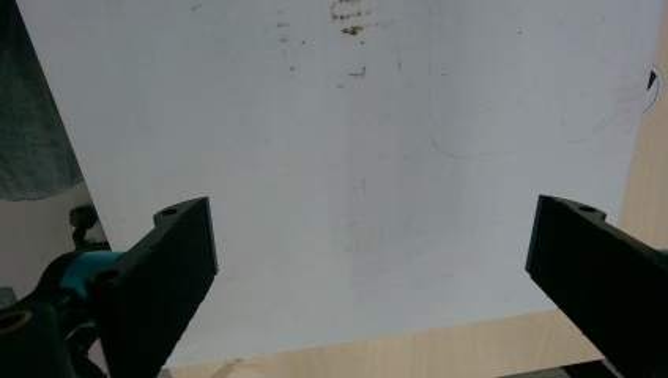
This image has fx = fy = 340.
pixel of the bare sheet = x=355, y=196
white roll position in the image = Not found.
